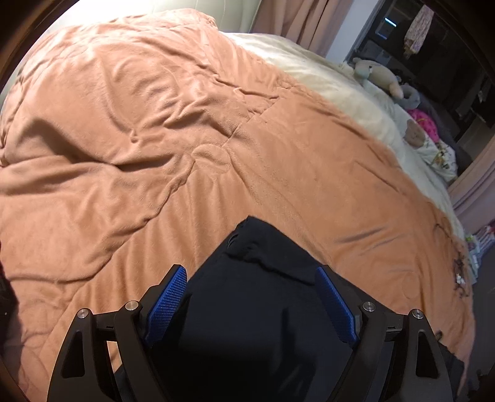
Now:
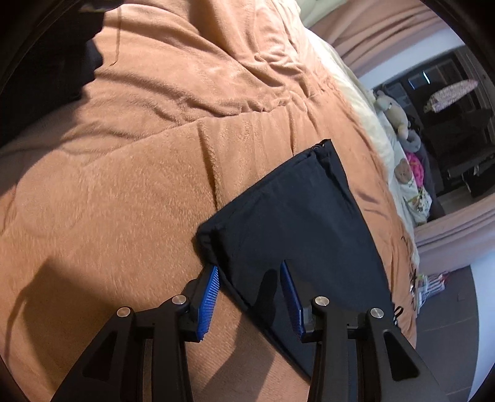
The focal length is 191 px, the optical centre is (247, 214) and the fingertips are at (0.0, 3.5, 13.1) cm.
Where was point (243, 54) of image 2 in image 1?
[112, 149]
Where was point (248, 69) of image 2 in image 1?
[121, 167]
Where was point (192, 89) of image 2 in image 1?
[63, 258]
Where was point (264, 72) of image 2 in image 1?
[140, 158]
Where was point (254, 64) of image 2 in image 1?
[126, 155]
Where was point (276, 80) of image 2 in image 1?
[161, 156]
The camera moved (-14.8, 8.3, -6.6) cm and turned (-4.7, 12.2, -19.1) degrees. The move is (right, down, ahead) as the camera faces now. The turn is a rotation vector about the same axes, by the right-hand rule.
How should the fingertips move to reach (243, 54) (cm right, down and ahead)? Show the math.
Same point in image 1: (112, 149)
Lens distortion: too large to triangulate
Depth ≈ 19.8 cm
Right of the camera ≈ -0.7 cm
Down from the camera ≈ -22.6 cm
Offset = (right, down, depth) − fingertips = (-0.7, -22.6, 19.8) − (0.0, 3.5, 13.1) = (-0.7, -26.1, 6.7) cm
If I closed now, would that point be between the fingertips? no
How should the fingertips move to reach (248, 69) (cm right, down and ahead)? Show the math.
Same point in image 1: (121, 167)
Lens distortion: too large to triangulate
Depth ≈ 20.7 cm
Right of the camera ≈ 0.1 cm
Down from the camera ≈ -20.1 cm
Offset = (right, down, depth) − fingertips = (0.1, -20.1, 20.7) − (0.0, 3.5, 13.1) = (0.1, -23.6, 7.6) cm
If I closed now, would that point be between the fingertips? no
